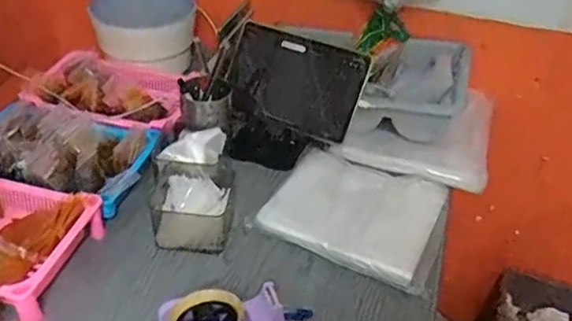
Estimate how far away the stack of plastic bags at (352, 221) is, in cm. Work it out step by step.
Opposite edges: (280, 186), (438, 251)
Actual size ≈ 27.3 cm
Size in the image = √((438 − 280)² + (251 − 186)²) = 171 px
Focal length ≈ 580 px
Distance = focal length × actual size ÷ size in the image = 580 × 27.3 ÷ 171 = 92.6 cm
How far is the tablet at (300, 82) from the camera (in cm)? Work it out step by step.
Opposite edges: (232, 61), (357, 102)
Actual size ≈ 23.8 cm
Size in the image = √((357 − 232)² + (102 − 61)²) = 132 px
Distance = focal length × actual size ÷ size in the image = 580 × 23.8 ÷ 132 = 104.6 cm
